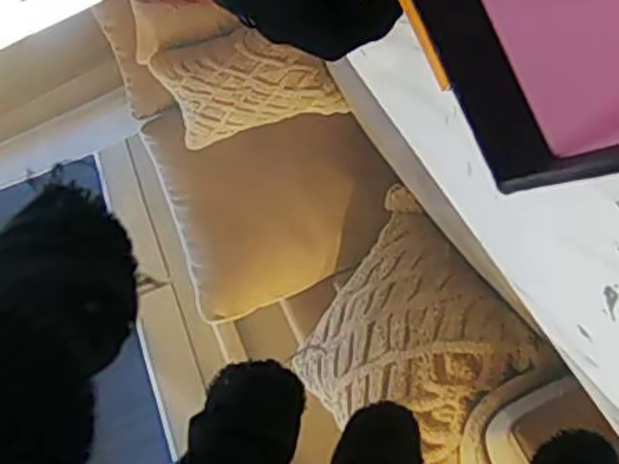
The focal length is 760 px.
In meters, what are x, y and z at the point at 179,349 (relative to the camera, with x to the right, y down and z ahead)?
(-0.109, 0.098, 0.621)

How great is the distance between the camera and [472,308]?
588 mm

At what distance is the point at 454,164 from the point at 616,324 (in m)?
0.161

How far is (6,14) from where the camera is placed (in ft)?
12.006

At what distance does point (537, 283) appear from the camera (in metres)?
0.429

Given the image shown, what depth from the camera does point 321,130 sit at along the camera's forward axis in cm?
78.6

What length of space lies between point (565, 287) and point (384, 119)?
0.389 meters

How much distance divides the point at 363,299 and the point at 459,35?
1.486ft

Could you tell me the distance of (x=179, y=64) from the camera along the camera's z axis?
920 millimetres

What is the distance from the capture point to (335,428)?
0.538m

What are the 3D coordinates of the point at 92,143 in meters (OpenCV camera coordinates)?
(-0.245, -0.099, 0.849)

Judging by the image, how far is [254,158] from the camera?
2.531 ft

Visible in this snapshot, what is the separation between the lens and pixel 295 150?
77.0 centimetres

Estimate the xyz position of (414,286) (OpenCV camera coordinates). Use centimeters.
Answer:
(8.5, 4.4, 61.5)

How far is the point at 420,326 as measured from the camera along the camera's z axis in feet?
1.920

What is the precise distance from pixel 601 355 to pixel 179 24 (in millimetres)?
731
